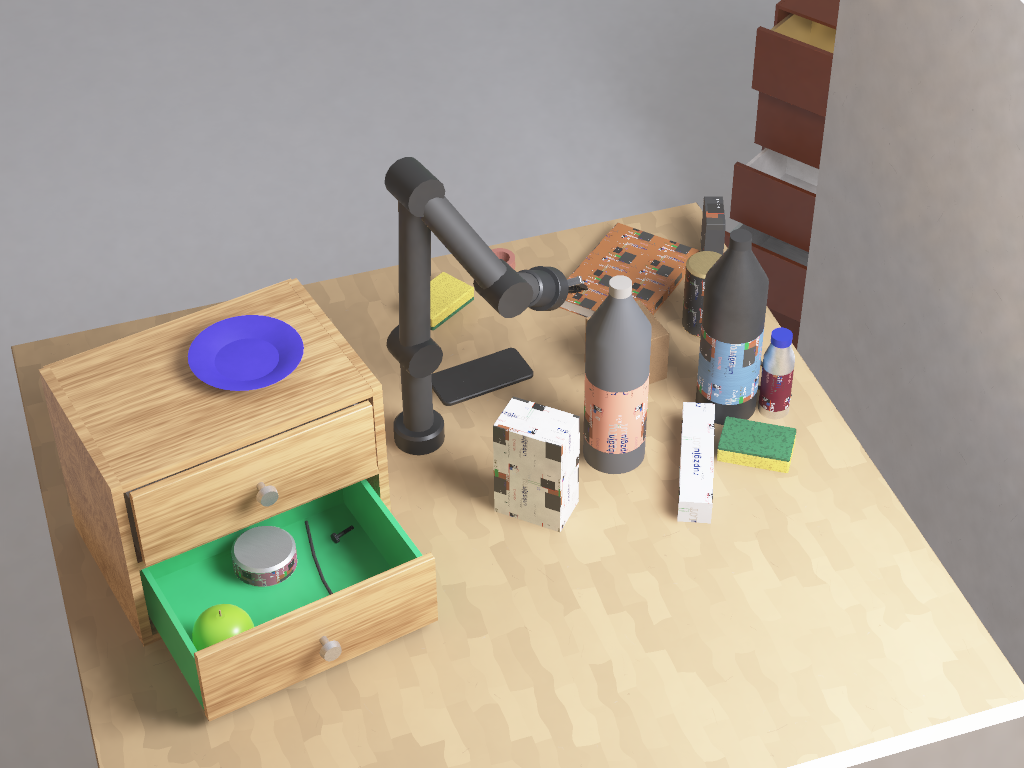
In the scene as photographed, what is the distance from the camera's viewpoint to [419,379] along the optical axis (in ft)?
8.597

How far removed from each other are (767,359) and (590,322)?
0.302 m

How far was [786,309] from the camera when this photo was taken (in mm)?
4091

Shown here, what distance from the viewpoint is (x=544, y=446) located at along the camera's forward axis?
8.171 ft

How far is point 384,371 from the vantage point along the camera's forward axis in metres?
2.835

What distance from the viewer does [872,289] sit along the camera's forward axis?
3.101 metres

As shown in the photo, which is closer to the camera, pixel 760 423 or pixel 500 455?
pixel 500 455

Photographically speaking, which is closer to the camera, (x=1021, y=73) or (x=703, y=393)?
(x=1021, y=73)

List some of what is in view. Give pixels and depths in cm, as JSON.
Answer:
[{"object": "bottle", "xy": [777, 375], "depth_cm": 269.4}, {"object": "book", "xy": [633, 260], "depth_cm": 299.8}]

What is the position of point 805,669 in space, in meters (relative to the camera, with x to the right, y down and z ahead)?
(0.372, 0.362, 2.406)

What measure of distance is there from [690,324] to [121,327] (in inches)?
34.33

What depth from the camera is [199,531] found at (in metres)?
2.353

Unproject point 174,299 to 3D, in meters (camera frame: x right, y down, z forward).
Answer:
(-0.786, -0.197, 4.417)

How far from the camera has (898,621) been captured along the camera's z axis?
2.464 metres

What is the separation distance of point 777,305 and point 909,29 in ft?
4.477

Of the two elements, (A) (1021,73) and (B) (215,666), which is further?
(A) (1021,73)

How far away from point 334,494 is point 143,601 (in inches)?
12.67

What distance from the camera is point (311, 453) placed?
237.4cm
